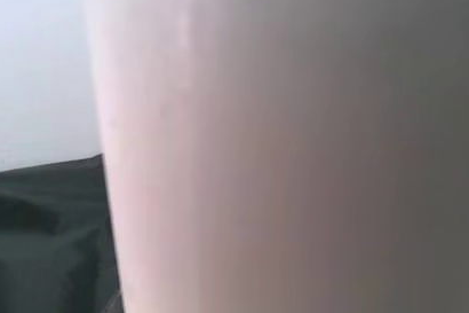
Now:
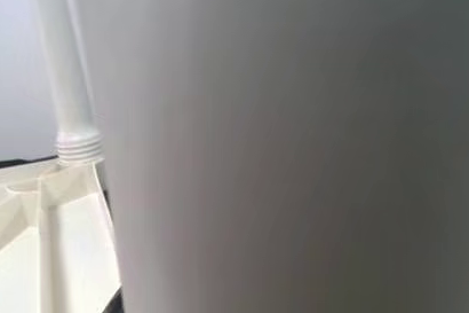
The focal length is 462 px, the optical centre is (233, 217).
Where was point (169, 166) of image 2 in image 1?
moved
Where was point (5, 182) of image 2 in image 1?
out of view
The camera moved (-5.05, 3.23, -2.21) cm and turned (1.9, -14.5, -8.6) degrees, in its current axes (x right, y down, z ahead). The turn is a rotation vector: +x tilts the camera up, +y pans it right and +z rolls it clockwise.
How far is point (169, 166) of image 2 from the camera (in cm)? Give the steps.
In image 1: it moved, so can't triangulate
Estimated depth ≈ 4.8 cm
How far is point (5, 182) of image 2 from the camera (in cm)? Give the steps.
In image 1: out of view, so can't triangulate
Estimated depth ≈ 41.8 cm
